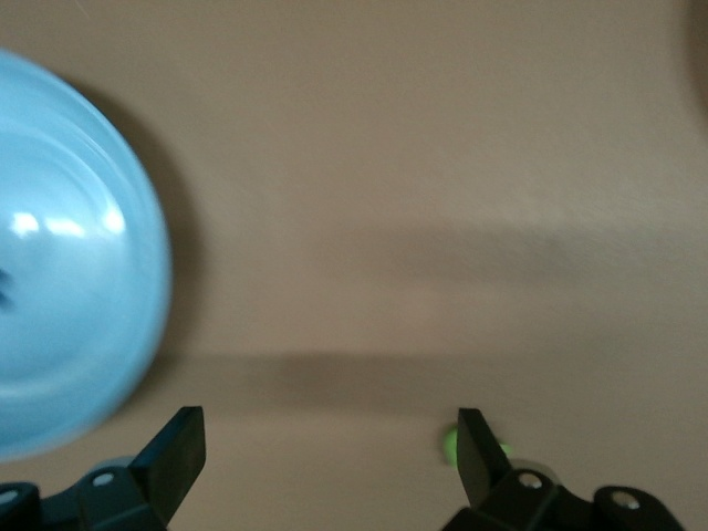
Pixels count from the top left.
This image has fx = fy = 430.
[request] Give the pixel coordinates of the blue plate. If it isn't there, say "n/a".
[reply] (66, 277)
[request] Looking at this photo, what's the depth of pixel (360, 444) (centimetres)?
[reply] 24.5 cm
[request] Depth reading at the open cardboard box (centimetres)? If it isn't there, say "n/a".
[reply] n/a
